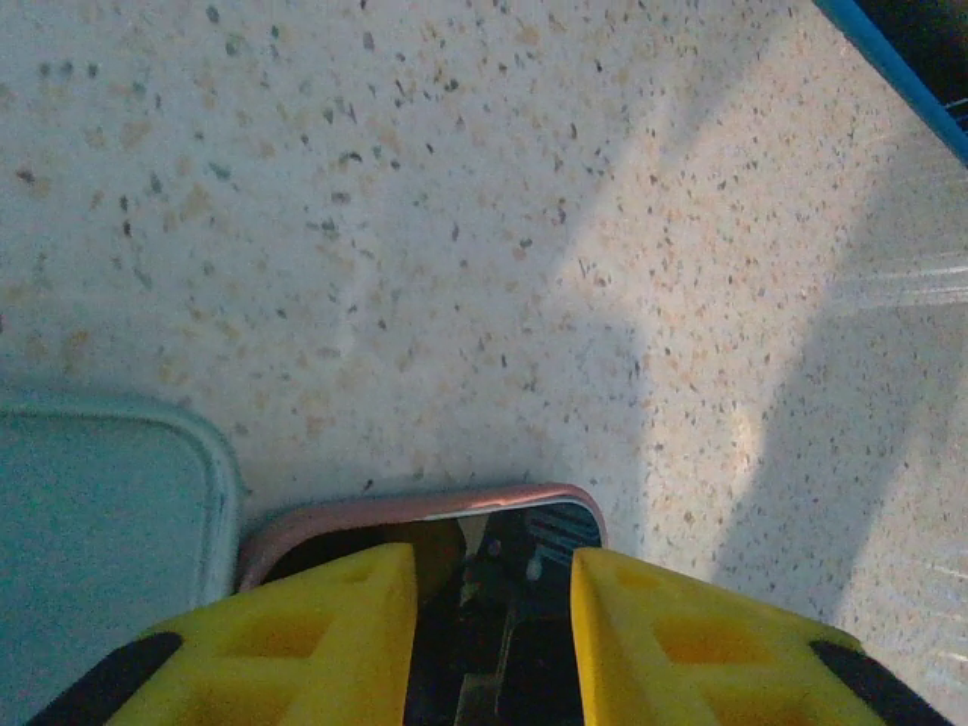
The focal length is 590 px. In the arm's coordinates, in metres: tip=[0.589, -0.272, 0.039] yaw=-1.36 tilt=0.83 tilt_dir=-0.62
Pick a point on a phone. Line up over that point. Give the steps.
Phone: pixel (505, 587)
Spot straight below the gripper: (443, 559)
Error right in the image ≈ 0.014 m
Error up in the image ≈ -0.008 m
Image right, in the arm's axes = (cos(yaw), sin(yaw)) = (cos(-1.36), sin(-1.36)) = (0.209, -0.978)
Image up, in the arm's axes = (-sin(yaw), cos(yaw)) = (0.978, 0.209)
Move = error right × image right + error up × image up = 0.014 × (0.209, -0.978) + (-0.008) × (0.978, 0.209) = (-0.005, -0.015) m
Target = tip + move = (0.589, -0.272) + (-0.005, -0.015) = (0.584, -0.287) m
Length of the move = √((-0.005)² + (-0.015)²) = 0.016 m
Lined up before the move (within 0.02 m)? 0.016 < 0.02, so yes
